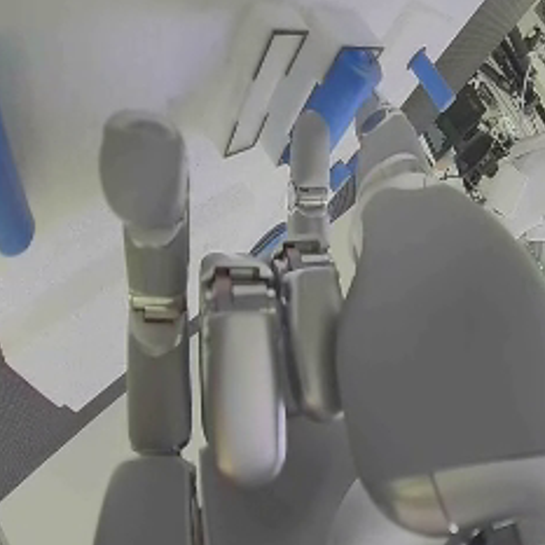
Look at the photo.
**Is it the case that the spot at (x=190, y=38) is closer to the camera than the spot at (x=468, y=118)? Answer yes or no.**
Yes

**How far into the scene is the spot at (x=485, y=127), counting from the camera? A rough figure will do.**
About 139 centimeters from the camera.

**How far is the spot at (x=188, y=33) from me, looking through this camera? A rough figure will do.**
That's 9 centimeters.

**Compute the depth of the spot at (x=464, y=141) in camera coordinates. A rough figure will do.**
Maybe 146 centimeters.

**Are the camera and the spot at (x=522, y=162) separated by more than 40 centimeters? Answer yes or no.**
No

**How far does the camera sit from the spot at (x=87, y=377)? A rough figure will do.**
About 26 centimeters from the camera.

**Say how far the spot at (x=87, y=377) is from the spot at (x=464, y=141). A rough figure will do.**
Straight line: 182 centimeters.

